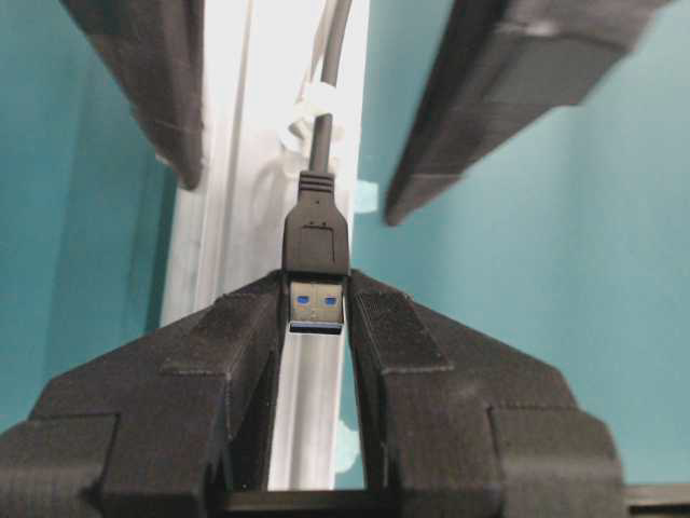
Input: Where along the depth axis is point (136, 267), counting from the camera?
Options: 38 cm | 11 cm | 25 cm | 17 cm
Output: 25 cm
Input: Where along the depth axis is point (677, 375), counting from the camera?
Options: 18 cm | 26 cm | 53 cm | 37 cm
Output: 26 cm
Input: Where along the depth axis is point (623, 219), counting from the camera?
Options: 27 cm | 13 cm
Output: 27 cm
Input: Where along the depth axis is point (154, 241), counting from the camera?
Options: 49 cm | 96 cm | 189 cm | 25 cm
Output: 25 cm
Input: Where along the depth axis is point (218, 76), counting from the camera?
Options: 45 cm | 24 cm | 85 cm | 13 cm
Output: 24 cm
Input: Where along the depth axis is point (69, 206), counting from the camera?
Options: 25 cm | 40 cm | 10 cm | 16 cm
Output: 25 cm
